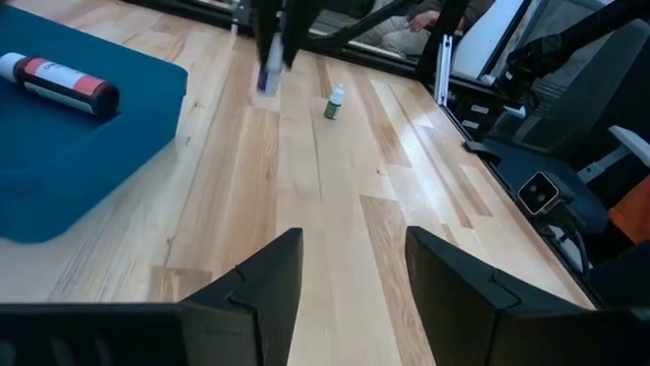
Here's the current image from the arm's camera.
Question: Distance from the jaw tips to the blue tray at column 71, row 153 along the approach axis in centimetres?
Answer: approximately 9.1 cm

Question: Find the gripper displacement, left-right and up-down in the camera view, that aligns it with the small bottle at column 335, row 103. (in centimetres)
Answer: 0.0 cm to the left / 0.7 cm up

Question: Looking at the image, how far left or right of the fingertips is the blue tray in centimetres?
Answer: 16.2 cm to the left

Question: how far forward must the claw go to be level with the small bottle at column 335, row 103
(in centimetres)
Answer: approximately 37.6 cm

